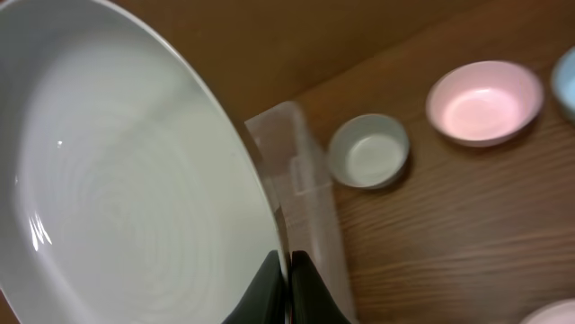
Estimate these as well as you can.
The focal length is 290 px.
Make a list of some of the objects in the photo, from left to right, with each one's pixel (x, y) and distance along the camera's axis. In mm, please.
- clear plastic container: [296, 165], 553 mm
- gray bowl: [369, 151], 482 mm
- pink bowl: [482, 103], 408 mm

